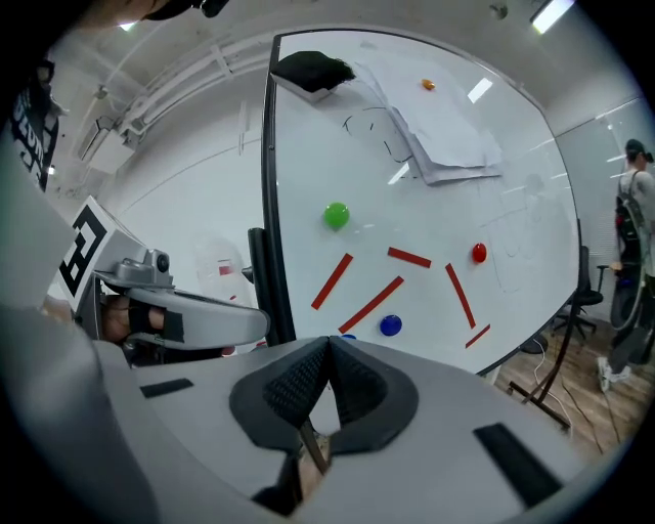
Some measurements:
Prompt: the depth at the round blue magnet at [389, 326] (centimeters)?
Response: 18.3

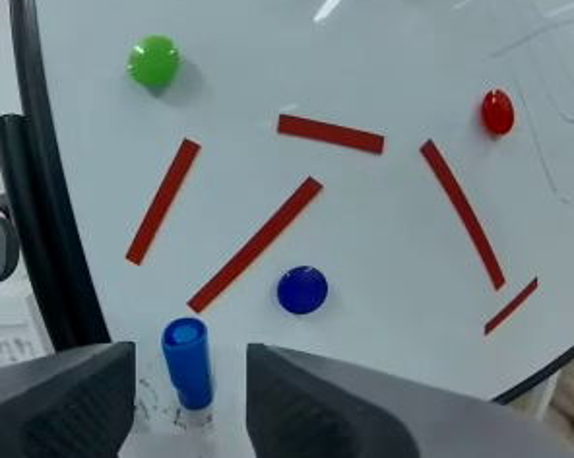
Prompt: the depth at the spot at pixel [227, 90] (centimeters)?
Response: 14.9

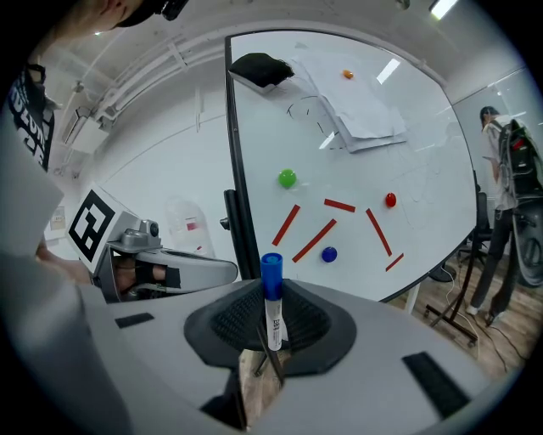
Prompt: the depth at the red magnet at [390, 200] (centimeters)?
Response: 21.0

